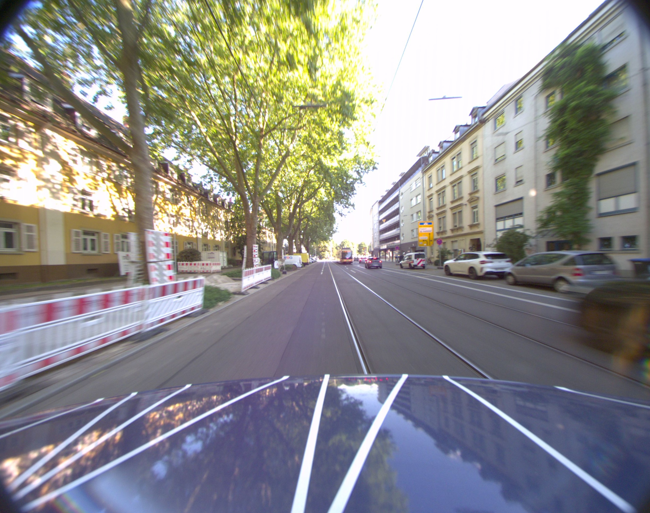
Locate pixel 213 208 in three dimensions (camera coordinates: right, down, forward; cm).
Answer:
(-1739, -755, 3634)

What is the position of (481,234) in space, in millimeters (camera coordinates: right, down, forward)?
(15719, -2164, 23018)

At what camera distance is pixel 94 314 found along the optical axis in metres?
3.80

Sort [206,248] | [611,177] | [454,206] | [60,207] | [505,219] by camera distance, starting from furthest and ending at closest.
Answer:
[206,248] → [454,206] → [505,219] → [60,207] → [611,177]

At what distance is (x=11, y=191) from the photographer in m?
13.1

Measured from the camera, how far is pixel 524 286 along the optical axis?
1074cm

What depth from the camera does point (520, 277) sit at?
10.4m

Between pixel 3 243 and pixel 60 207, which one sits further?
pixel 60 207

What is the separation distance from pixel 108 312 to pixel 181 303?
294 centimetres

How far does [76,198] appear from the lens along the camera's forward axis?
52.5ft

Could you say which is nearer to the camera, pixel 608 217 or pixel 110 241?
pixel 608 217

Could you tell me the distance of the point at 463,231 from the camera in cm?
2610

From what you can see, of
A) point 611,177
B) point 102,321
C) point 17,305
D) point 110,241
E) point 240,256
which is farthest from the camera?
point 240,256

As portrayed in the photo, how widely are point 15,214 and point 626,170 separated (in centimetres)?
3264

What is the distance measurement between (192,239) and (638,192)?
122 ft

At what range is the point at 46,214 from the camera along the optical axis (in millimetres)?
14295

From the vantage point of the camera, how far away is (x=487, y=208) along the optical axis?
2197cm

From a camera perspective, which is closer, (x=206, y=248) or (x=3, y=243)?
(x=3, y=243)

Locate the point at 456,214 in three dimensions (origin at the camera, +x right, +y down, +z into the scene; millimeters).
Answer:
(15781, -5016, 27442)

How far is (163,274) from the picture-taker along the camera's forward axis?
7823mm

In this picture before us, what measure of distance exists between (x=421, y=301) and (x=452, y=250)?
2416 cm

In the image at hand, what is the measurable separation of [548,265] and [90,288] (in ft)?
73.9

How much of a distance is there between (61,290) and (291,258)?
71.1ft
